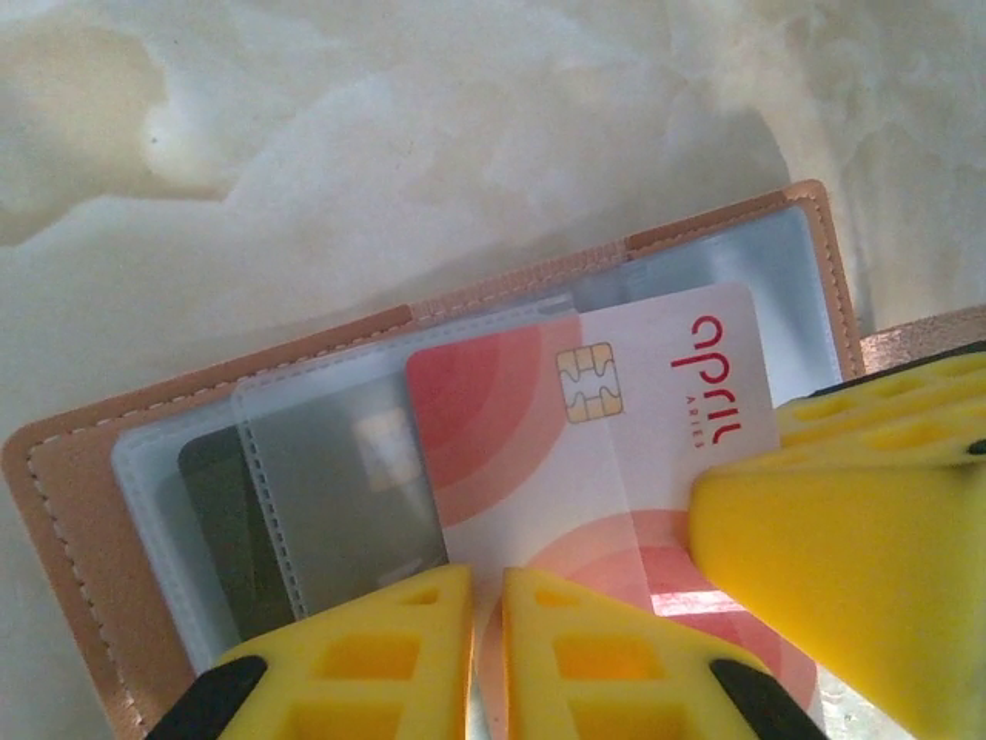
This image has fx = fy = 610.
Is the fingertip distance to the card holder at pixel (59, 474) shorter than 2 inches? No
